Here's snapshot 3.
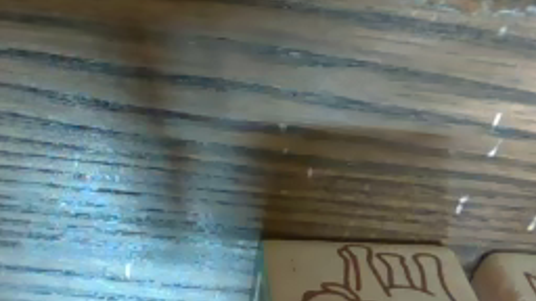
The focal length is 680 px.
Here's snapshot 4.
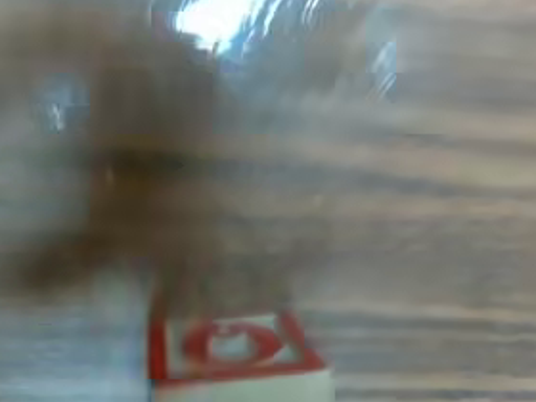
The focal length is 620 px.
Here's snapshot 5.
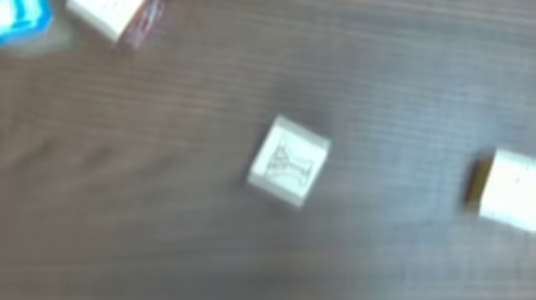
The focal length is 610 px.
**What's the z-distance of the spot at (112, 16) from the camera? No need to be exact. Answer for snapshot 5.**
~0.31 meters

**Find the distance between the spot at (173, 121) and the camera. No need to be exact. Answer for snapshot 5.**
~0.34 meters

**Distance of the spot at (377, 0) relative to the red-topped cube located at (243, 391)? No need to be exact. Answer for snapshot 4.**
~0.08 meters

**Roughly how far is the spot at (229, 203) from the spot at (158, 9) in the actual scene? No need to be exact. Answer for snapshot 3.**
~0.03 meters

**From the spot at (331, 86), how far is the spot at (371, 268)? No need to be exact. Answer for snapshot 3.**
~0.03 meters

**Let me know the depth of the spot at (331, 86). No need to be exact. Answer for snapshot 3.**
~0.10 meters

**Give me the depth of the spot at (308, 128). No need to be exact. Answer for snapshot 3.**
~0.10 meters

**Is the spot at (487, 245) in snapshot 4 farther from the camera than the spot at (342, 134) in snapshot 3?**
yep

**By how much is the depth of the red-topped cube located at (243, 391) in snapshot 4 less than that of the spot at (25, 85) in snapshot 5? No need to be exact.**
0.25 meters

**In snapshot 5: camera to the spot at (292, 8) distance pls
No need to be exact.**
~0.33 meters

